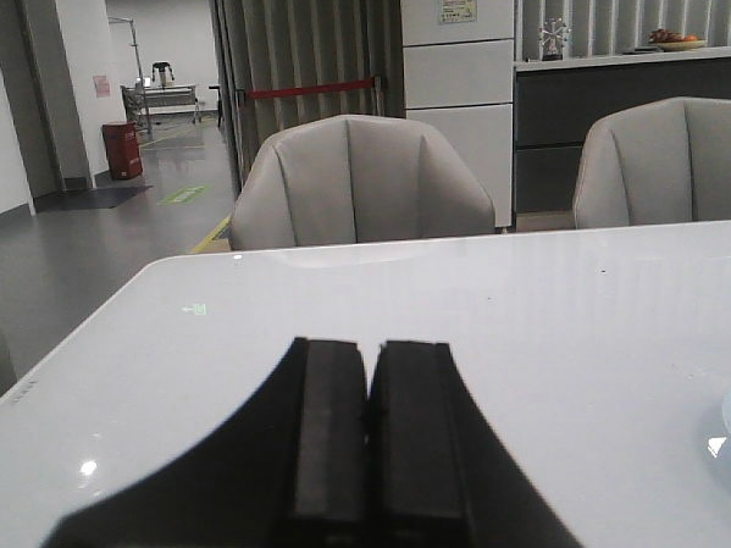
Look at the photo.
Camera-to-spot at pixel (327, 215) range, in centimeters? Around 115.2 centimetres.
What's the distance from my viewpoint to the spot at pixel (333, 243), in centimeters? It's 115.9 centimetres away.
Depth-wise, the spot at pixel (453, 475) or the spot at pixel (698, 173): which comes first? the spot at pixel (453, 475)
Work out how far the spot at pixel (238, 253) is from the camera's viewpoint. Answer in centimeters. That's 89.9 centimetres.
Does the spot at pixel (500, 281) lie beyond 50 centimetres of the camera? Yep.
From this vantage point, how far off is the spot at pixel (242, 437), in centimeters? Depth: 8.4 centimetres.
